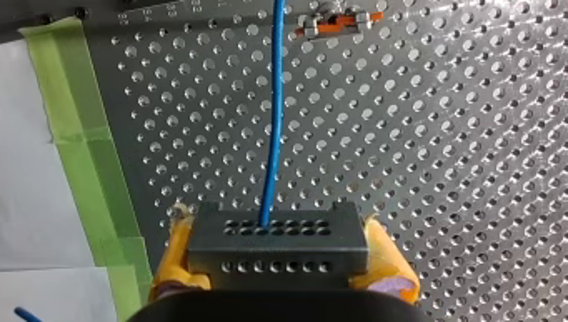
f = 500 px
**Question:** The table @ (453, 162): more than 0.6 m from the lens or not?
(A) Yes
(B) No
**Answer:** (B) No

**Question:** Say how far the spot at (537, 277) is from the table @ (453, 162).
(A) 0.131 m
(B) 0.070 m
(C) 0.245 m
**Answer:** (A) 0.131 m

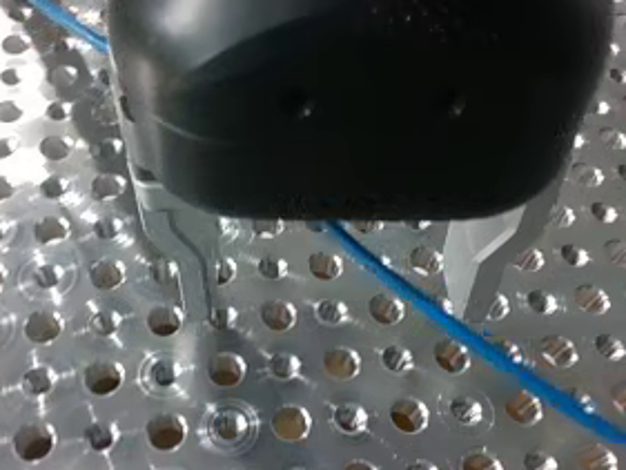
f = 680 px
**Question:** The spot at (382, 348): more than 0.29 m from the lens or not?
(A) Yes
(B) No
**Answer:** (B) No

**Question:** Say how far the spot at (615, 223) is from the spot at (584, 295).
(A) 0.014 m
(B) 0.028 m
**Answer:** (B) 0.028 m

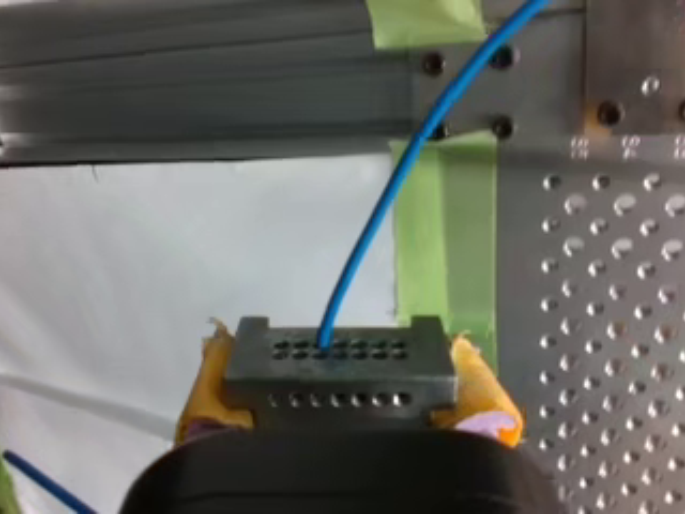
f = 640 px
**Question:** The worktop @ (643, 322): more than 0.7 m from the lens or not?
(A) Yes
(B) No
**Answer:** (B) No

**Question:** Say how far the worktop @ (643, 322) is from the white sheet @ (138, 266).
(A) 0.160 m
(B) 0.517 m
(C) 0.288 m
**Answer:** (C) 0.288 m

